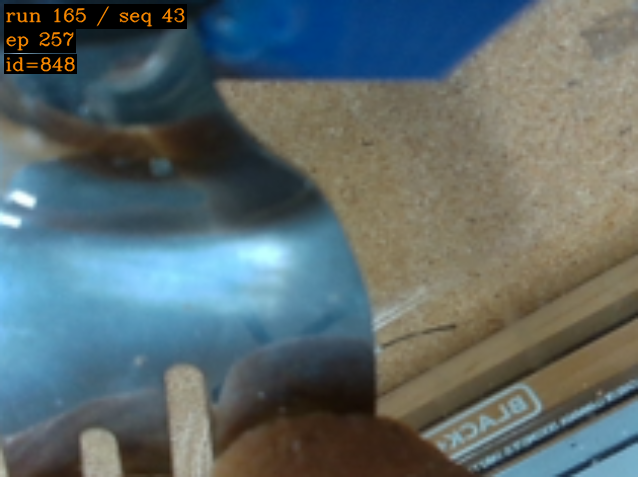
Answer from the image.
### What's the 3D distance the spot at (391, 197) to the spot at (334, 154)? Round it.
1 inch

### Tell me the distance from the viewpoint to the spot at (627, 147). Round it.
9 inches

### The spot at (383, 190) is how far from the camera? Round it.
9 inches

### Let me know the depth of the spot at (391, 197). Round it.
9 inches

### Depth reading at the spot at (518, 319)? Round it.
10 inches

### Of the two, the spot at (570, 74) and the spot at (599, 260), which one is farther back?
the spot at (599, 260)

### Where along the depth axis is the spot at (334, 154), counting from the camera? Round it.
8 inches

